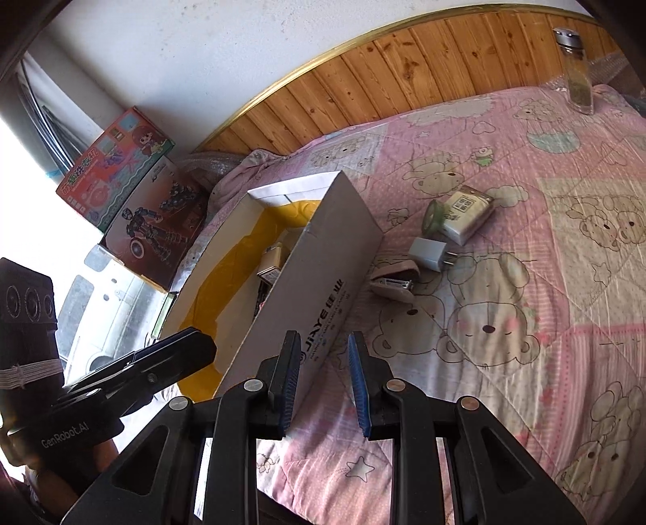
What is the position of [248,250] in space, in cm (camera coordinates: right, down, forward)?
(-13.4, -4.2, 43.5)

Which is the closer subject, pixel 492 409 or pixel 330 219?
pixel 492 409

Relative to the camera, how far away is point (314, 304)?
257mm

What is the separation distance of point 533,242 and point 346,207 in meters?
0.225

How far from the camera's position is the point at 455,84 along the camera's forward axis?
15.68 inches

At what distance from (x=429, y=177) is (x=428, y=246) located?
15.2 cm

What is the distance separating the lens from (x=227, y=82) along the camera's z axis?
21.48 inches

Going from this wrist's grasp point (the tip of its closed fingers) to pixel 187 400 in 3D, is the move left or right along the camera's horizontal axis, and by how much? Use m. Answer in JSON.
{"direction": "left", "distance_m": 0.047}

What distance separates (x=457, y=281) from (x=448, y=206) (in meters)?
0.096

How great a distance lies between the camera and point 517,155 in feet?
0.862

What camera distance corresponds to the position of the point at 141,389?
0.273 ft

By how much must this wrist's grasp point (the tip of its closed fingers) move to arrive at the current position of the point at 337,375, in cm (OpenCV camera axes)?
(1.6, 8.0, 13.9)

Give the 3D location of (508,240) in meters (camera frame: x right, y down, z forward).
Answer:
(0.214, -0.039, 0.226)

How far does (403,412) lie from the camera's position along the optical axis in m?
0.064

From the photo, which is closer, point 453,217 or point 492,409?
point 492,409

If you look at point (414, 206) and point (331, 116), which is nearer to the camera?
point (414, 206)

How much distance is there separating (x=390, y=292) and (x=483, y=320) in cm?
11.0

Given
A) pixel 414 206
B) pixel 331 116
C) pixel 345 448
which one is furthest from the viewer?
pixel 331 116

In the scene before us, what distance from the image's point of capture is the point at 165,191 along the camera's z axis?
30.69 inches

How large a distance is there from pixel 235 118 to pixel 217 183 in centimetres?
29.4

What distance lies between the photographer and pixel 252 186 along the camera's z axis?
77.2cm

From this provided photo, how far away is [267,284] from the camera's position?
1.419 ft

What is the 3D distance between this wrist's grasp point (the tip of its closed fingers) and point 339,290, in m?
0.159

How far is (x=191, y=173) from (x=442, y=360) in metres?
1.037

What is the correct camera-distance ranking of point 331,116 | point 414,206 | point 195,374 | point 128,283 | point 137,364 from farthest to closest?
point 128,283 > point 331,116 > point 414,206 > point 195,374 > point 137,364

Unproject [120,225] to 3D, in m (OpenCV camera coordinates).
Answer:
(-0.703, -0.167, 0.638)

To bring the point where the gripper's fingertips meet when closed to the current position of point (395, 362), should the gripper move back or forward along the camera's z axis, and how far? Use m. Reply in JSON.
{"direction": "forward", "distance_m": 0.109}
